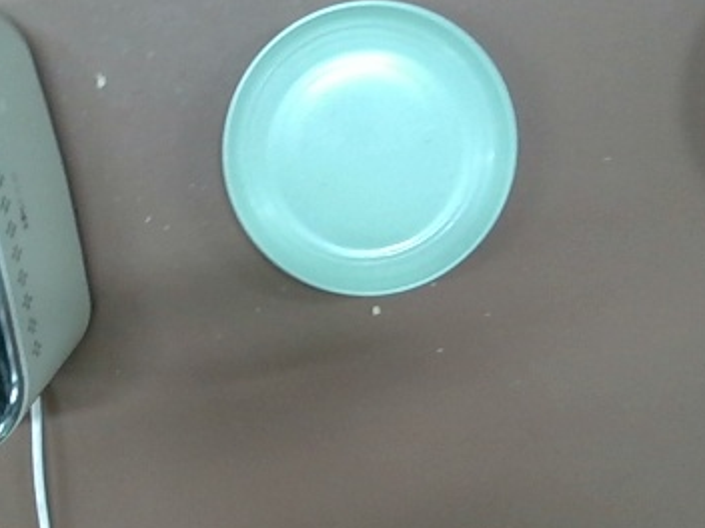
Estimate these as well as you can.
What is the distance between the camera and the toaster at (15,215)? Tell me briefly.
=> Maybe 0.401 m.
Please estimate how far the mint-green plate at (369,149) lies from the toaster at (15,215). Tell me briefly.
=> Roughly 0.246 m.
How far into the scene is the mint-green plate at (369,149), counting from the camera? Tell me briefly.
=> It's 0.545 m away.
Find the depth of point (605,227). Tell me briefly.
=> Approximately 0.583 m.
Compute the depth of point (253,235) in camera coordinates. Tell me briefly.
=> About 0.531 m.
In this picture, how far from the camera is point (157,39)? Tell me briefly.
=> Its depth is about 0.518 m.
What's the distance to point (703,29) from the camera position? Tell me briefly.
=> That's 0.560 m.
